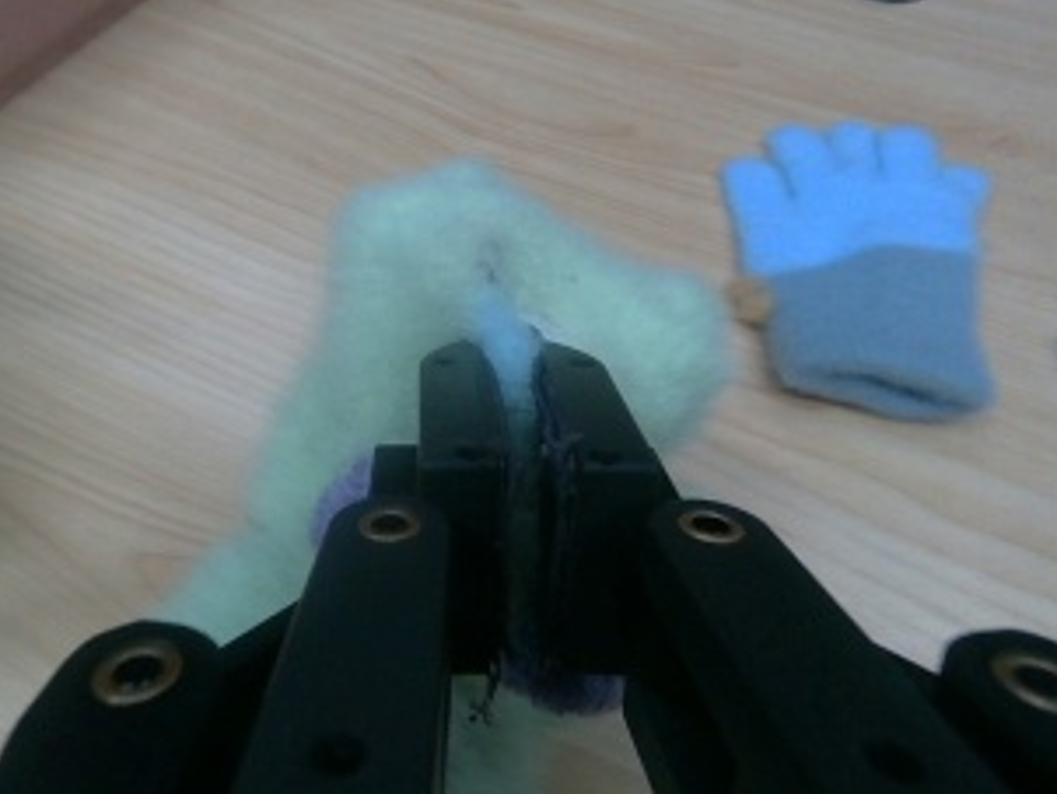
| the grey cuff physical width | 0.06 metres |
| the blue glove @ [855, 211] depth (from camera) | 0.26 metres |
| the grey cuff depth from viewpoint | 0.21 metres |
